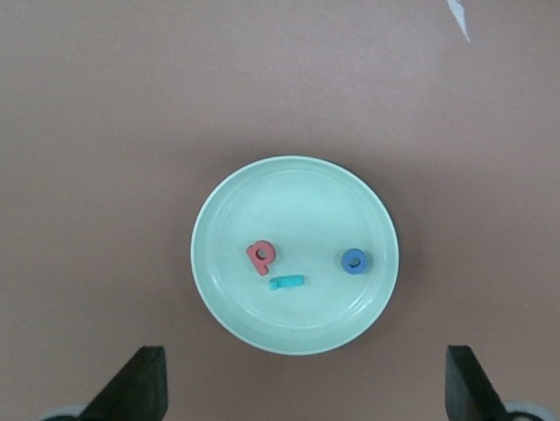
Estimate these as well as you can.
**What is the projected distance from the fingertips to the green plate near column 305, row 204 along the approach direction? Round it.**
About 30 cm

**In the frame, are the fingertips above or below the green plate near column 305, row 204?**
Below

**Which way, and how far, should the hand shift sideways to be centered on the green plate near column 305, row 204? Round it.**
Left by 2 cm

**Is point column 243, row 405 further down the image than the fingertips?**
Yes

